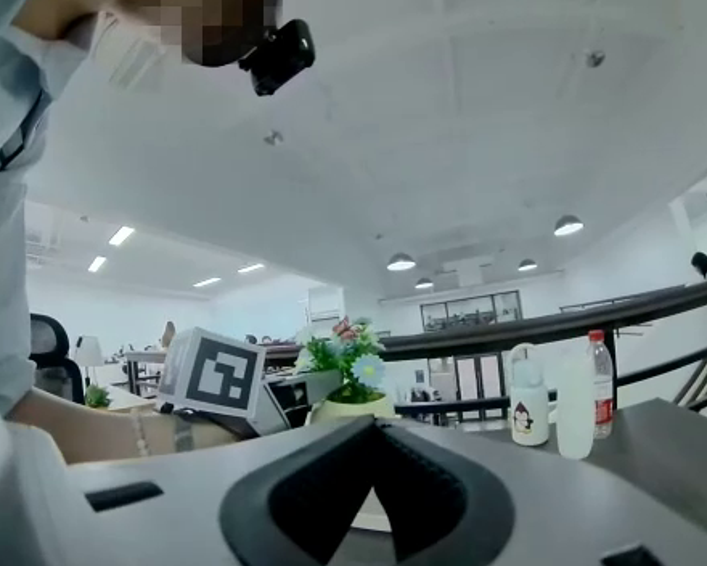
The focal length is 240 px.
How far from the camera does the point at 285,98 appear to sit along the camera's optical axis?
228.7cm

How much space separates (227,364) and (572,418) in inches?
21.18

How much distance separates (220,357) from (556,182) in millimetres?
5522

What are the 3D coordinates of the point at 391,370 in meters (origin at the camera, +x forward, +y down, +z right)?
(7.294, 2.783, 1.177)

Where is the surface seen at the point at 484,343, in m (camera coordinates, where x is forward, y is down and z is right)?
(0.614, 0.171, 0.371)

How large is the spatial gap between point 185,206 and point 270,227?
1.28 m

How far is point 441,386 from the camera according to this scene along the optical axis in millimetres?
7787

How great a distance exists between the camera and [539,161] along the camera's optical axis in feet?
10.33

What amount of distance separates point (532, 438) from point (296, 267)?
3883 mm

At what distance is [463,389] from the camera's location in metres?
7.55

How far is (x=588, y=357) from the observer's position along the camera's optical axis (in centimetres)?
30.9

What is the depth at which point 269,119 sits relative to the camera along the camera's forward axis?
2517mm

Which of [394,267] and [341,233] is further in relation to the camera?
[341,233]

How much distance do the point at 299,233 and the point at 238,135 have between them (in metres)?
1.76

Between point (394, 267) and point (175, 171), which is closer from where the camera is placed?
point (175, 171)

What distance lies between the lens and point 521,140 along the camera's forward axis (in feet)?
9.32

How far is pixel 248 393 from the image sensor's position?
19.1 centimetres

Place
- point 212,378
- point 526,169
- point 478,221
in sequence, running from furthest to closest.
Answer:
point 478,221, point 526,169, point 212,378

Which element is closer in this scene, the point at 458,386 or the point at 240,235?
the point at 240,235

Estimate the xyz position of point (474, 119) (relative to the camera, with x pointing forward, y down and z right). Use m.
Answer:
(2.639, -2.192, 1.562)

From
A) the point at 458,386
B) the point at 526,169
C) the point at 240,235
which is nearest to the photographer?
the point at 240,235

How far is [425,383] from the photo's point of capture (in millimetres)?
7784

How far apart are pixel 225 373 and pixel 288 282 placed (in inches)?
245.02
